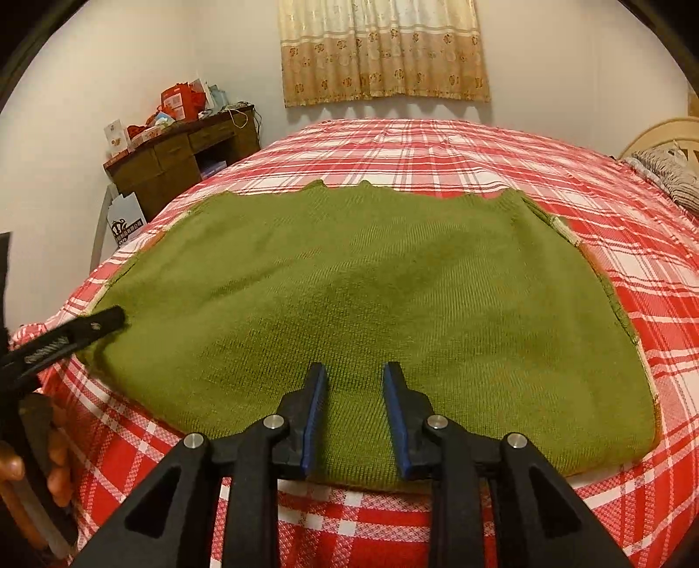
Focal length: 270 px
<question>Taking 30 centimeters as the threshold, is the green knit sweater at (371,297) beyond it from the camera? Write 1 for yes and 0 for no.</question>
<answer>0</answer>
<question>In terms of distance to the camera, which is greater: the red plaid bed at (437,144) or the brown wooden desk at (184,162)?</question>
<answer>Probably the brown wooden desk.</answer>
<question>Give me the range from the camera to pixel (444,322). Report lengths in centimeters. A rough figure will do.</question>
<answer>It's roughly 12 centimeters from the lens.</answer>
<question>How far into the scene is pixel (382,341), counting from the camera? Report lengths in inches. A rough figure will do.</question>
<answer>Depth: 5 inches.</answer>
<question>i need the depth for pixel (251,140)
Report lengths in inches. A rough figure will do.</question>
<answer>Roughly 68 inches from the viewpoint.</answer>
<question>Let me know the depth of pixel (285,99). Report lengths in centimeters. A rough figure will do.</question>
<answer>Somewhere near 157 centimeters.</answer>
